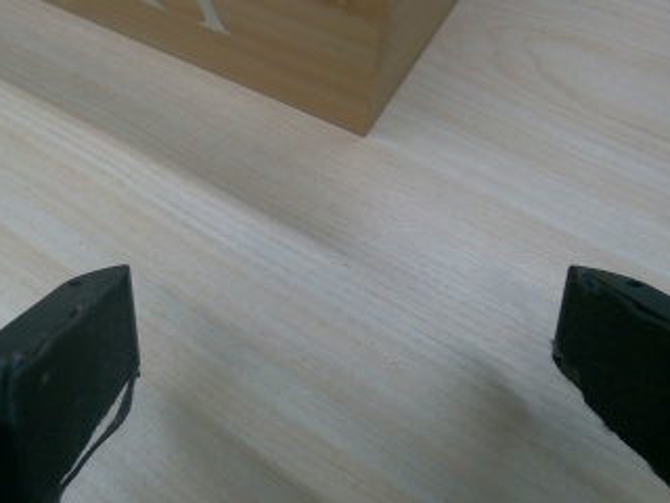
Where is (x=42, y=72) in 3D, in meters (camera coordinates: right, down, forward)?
(-0.102, -0.062, 0.151)

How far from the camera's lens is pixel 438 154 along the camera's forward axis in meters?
0.141

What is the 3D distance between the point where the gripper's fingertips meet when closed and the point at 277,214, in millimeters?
30

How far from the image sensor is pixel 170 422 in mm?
102

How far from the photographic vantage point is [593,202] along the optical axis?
0.445 ft

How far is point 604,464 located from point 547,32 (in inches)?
5.64

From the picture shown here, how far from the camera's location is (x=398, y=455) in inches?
4.00

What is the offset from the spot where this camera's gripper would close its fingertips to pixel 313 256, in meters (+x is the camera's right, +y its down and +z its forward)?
(-0.007, -0.007, 0.010)

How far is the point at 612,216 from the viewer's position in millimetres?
134

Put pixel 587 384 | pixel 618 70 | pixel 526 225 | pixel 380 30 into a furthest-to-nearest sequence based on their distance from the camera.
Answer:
pixel 618 70, pixel 526 225, pixel 380 30, pixel 587 384

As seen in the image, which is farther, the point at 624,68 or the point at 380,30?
the point at 624,68

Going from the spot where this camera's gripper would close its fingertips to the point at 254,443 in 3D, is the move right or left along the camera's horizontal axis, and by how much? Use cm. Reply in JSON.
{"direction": "left", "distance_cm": 1.9}

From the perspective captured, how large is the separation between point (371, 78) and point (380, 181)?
0.029 meters

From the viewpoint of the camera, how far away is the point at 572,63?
162 mm

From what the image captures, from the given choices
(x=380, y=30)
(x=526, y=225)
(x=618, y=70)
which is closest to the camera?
(x=380, y=30)

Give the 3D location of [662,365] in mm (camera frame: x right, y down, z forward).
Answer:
(48, 17, 70)

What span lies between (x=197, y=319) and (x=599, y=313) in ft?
0.285

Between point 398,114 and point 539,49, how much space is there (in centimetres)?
6.1

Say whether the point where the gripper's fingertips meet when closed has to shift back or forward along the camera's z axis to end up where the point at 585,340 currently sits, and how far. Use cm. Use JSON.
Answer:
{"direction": "back", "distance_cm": 2.9}

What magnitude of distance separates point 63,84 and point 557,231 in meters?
0.164

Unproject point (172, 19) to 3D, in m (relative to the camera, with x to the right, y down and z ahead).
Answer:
(-0.052, -0.074, 0.141)

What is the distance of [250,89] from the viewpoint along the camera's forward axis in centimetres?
15.0

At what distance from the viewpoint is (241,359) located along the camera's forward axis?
10.9 cm

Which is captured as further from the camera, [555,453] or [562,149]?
[562,149]

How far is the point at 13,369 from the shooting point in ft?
0.171

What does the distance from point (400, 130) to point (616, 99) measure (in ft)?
0.240

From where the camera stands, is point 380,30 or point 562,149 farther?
point 562,149
